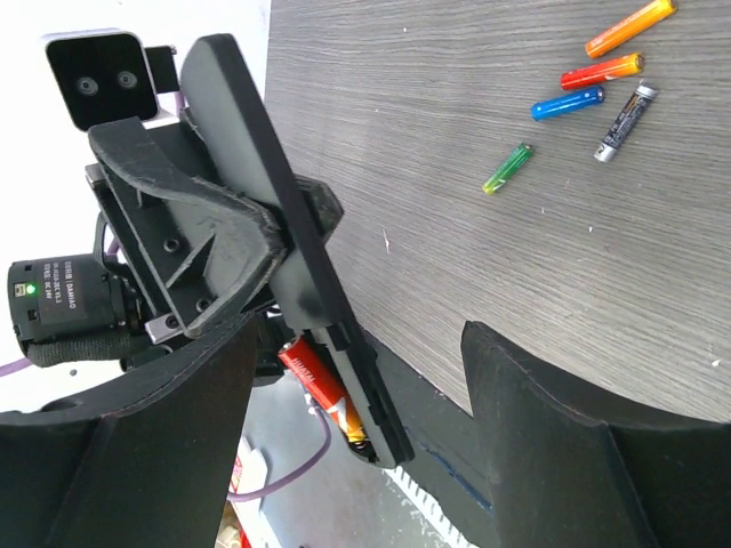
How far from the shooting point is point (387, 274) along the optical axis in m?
0.432

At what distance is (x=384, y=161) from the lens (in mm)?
421

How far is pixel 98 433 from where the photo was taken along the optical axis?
0.202 ft

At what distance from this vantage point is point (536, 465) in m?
0.085

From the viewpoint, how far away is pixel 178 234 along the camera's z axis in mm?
191

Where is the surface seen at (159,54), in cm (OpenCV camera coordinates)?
(-10.5, -11.1, 22.4)

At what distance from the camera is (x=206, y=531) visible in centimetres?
10.4

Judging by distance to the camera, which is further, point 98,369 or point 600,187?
point 98,369

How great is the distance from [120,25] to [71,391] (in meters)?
0.455

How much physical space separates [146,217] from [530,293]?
0.785ft

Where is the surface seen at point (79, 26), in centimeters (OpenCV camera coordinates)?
(-33.8, -29.0, 52.0)

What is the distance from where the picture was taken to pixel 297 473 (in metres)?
0.413

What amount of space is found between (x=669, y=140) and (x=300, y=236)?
208 mm

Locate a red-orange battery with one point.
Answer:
[321, 389]

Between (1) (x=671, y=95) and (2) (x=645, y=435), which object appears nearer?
(2) (x=645, y=435)

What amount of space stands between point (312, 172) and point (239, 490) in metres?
0.613

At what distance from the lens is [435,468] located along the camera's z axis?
0.397 meters

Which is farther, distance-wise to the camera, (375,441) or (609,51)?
(609,51)

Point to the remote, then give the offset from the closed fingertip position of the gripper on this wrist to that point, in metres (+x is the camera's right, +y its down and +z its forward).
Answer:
(257, 150), offset (-0.029, -0.054, -0.018)
